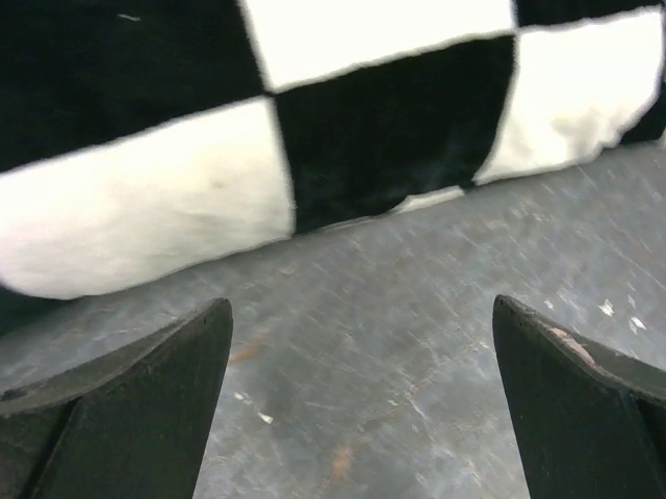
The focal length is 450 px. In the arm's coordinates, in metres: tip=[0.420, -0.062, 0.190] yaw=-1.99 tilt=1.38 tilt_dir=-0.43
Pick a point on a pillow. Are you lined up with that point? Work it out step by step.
Pillow: at (158, 134)
Spot straight below the gripper: (356, 402)
Offset right in the picture ~ -0.090 m
Offset up in the picture ~ 0.087 m
Picture right, in the arm's axes = (cos(yaw), sin(yaw)) = (cos(-1.99), sin(-1.99)) = (-0.407, -0.913)
Picture up, in the arm's axes = (-sin(yaw), cos(yaw)) = (0.913, -0.407)
Move = offset right * picture right + offset up * picture up = -0.090 * (-0.407, -0.913) + 0.087 * (0.913, -0.407) = (0.116, 0.047) m
New position = tip + move = (0.420, -0.062) + (0.116, 0.047) = (0.536, -0.015) m
Length of the move = sqrt(0.116**2 + 0.047**2) = 0.125 m
Lined up (within 0.02 m)? 0.125 >= 0.02, so no
